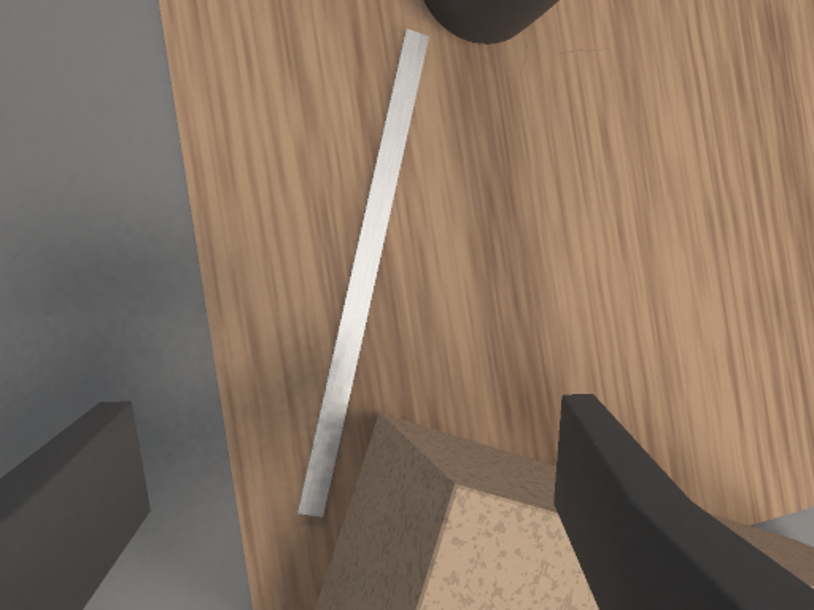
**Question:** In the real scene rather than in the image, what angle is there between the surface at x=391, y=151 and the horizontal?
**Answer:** 0°

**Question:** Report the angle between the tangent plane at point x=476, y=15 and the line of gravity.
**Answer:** 7°

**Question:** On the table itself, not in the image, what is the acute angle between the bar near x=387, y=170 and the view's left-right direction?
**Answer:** 78°

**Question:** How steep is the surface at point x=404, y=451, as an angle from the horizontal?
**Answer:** 90°

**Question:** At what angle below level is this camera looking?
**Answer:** 77°

